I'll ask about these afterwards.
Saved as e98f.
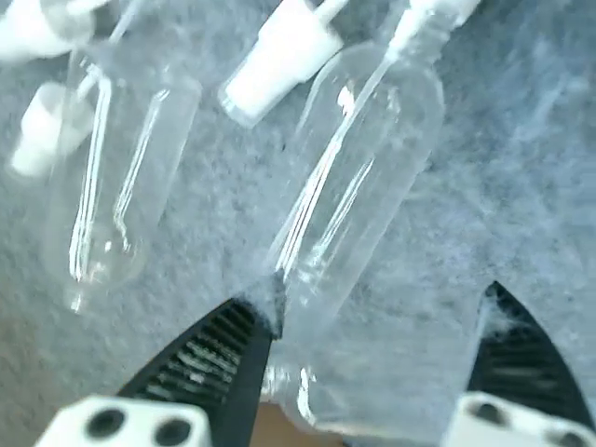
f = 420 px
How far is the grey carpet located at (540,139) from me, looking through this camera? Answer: About 138 mm.
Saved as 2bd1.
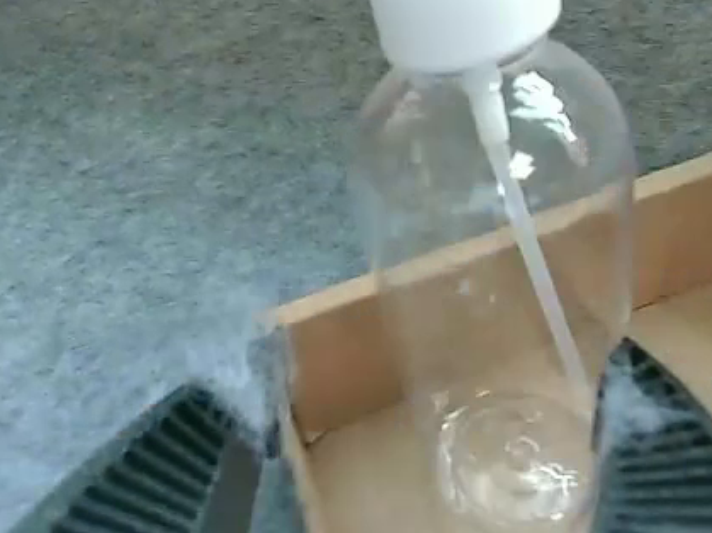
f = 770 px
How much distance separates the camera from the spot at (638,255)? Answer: Estimated at 176 mm.
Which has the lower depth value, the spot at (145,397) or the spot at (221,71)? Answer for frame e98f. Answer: The spot at (145,397) is nearer the lens.
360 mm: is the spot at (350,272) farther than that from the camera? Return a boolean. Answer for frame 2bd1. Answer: False
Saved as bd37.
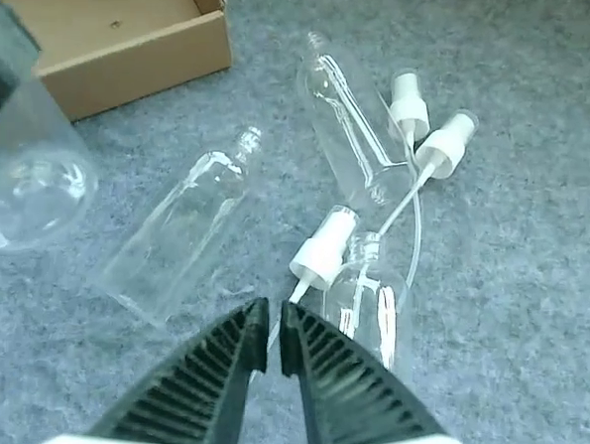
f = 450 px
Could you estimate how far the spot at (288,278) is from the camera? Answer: Close to 232 mm.
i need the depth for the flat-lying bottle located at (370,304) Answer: Depth: 225 mm.
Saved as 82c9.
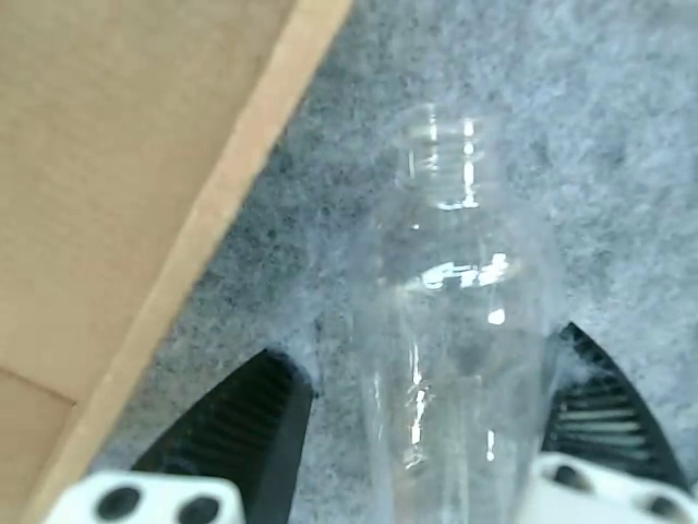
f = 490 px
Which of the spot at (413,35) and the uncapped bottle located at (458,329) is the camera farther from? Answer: The uncapped bottle located at (458,329) is more distant.
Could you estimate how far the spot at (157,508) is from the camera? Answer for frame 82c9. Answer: The spot at (157,508) sits about 71 mm away.
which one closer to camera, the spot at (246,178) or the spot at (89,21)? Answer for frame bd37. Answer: The spot at (246,178).
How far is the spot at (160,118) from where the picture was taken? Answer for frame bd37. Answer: Looks like 275 mm.
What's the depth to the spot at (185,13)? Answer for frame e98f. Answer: Roughly 154 mm.
